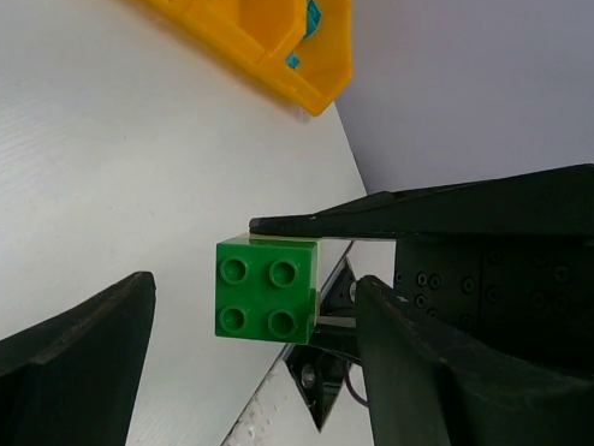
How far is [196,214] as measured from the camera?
1.460 feet

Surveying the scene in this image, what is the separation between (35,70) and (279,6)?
27.2 centimetres

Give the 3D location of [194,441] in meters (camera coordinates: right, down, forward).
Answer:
(-0.092, 0.195, 0.410)

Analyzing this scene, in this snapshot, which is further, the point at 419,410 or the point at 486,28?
the point at 486,28

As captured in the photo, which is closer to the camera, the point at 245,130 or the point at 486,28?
the point at 245,130

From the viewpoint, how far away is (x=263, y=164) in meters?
0.544

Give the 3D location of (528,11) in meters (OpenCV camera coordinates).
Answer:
(0.289, -0.265, 0.603)

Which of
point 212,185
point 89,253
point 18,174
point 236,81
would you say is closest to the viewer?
point 18,174

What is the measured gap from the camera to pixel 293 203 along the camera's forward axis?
58.9 centimetres

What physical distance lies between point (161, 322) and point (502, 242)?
0.989ft

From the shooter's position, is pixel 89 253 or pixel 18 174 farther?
pixel 89 253

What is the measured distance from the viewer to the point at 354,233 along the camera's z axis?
0.175 metres

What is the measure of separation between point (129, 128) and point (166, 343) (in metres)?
0.186

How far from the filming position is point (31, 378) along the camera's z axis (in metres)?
0.071

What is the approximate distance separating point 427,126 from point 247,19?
0.335 m

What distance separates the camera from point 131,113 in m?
0.393

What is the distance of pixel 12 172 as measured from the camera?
0.304 metres

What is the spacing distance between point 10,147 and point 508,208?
304 millimetres

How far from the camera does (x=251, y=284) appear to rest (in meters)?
0.148

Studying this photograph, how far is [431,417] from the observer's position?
0.262 ft

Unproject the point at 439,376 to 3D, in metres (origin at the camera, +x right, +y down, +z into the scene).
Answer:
(0.023, 0.025, 0.076)

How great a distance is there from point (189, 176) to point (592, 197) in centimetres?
35.6

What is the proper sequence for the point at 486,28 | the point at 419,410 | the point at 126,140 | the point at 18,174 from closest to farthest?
the point at 419,410 < the point at 18,174 < the point at 126,140 < the point at 486,28
